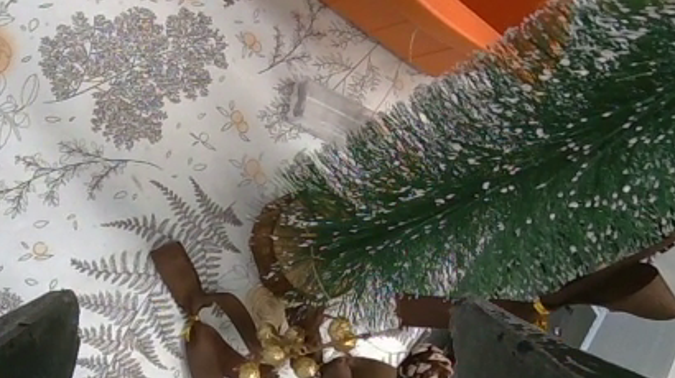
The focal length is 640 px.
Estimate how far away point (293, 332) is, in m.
0.39
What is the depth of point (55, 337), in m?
0.13
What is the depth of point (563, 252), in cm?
23.6
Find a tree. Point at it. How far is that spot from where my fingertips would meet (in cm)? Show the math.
Where the fingertips would meet: at (260, 309), depth ≈ 14.9 cm
Tree: at (626, 114), depth ≈ 19.2 cm
Forward = object depth − fingertip depth = 19.2 − 14.9 = 4.3 cm
Right of the fingertips ≈ 10.9 cm
Down from the fingertips ≈ -5.3 cm
Distance = √(forward² + right² + down²) = √(4.3² + 10.9² + (-5.3)²) = 12.9 cm
